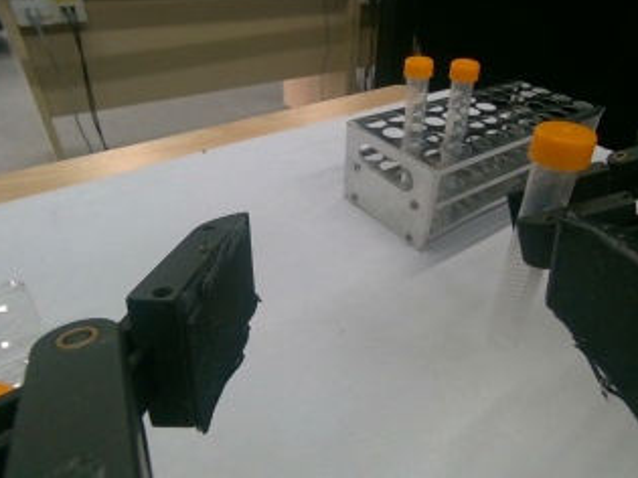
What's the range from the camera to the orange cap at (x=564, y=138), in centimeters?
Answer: 14.8 centimeters
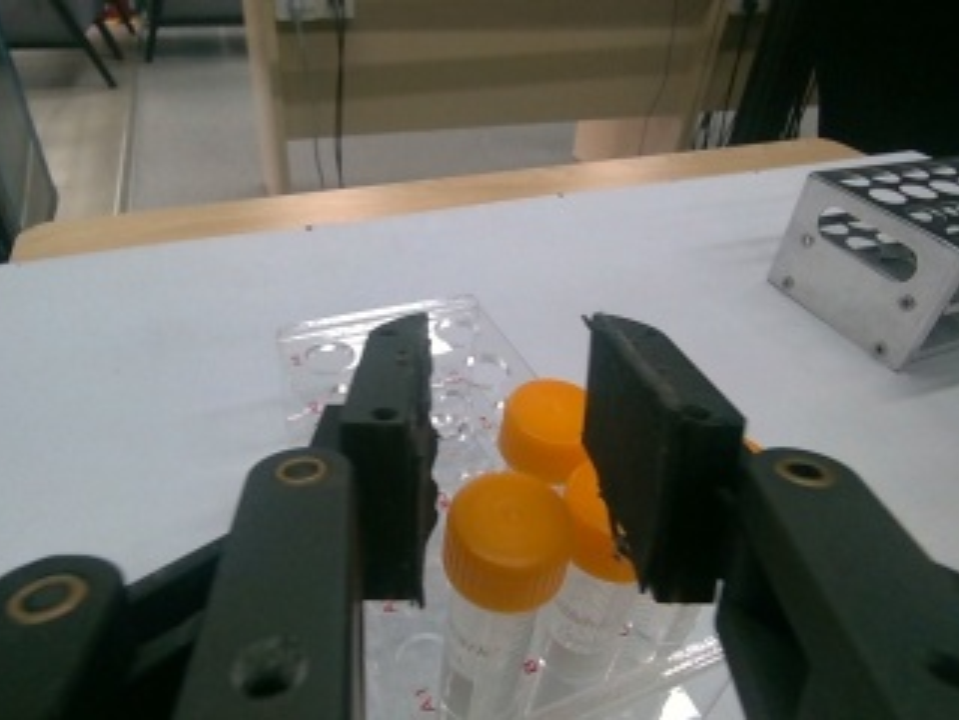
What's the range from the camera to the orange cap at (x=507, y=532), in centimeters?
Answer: 9.2 centimeters
